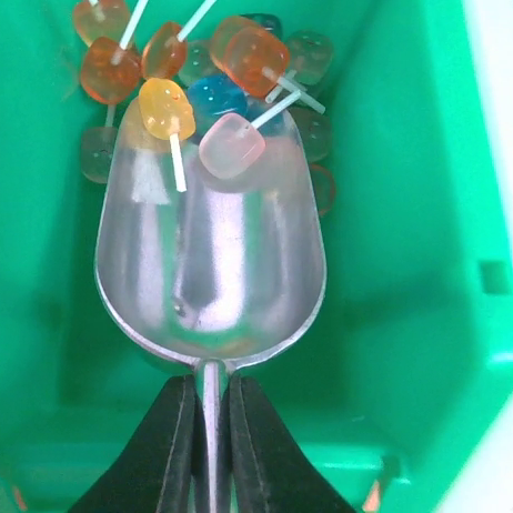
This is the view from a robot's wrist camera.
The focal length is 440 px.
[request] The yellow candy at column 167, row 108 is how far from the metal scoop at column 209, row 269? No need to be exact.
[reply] ~6 cm.
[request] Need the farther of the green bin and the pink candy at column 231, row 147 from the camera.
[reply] The pink candy.
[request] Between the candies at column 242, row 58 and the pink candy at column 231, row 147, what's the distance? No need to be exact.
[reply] ~3 cm.
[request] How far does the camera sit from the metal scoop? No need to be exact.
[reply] ~13 cm.
